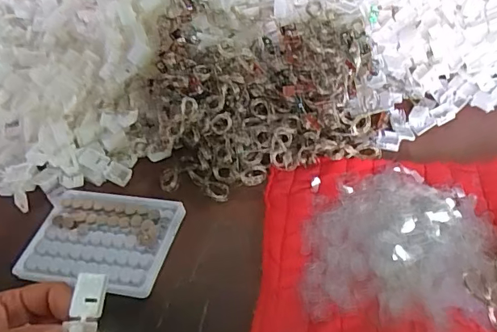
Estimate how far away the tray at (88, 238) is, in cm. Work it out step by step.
Edges: (13, 274), (184, 208)
Actual size ≈ 17.6 cm
Size in pixels = √((184 - 13)² + (274 - 208)²) = 183 px
Focal length ≈ 450 px
Depth = focal length × actual size / size in pixels = 450 × 17.6 / 183 = 43.3 cm
